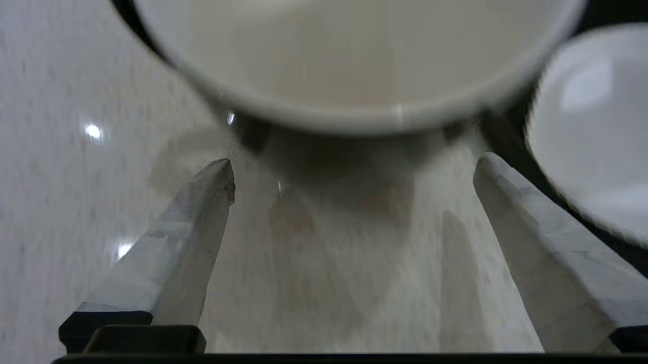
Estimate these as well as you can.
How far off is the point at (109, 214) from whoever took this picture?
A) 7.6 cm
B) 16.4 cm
B)
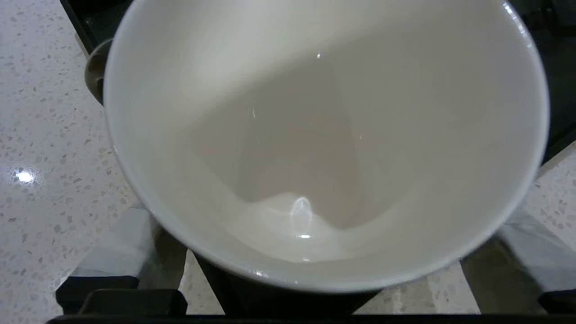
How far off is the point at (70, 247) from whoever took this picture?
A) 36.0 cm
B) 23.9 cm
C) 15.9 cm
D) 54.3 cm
C)
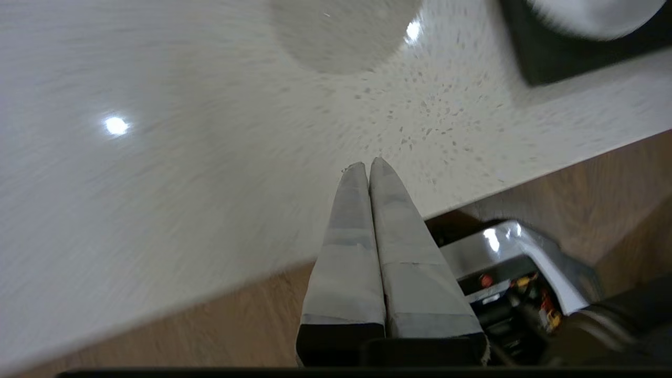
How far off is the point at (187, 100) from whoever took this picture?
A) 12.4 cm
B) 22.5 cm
B)
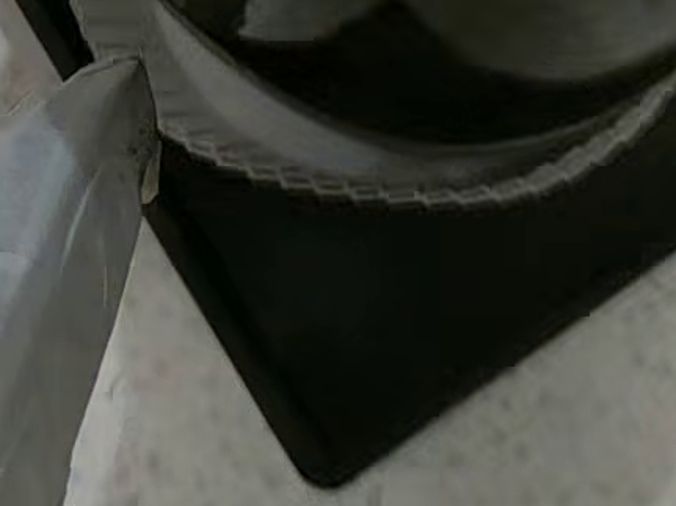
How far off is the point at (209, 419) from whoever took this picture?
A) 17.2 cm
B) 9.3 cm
A)
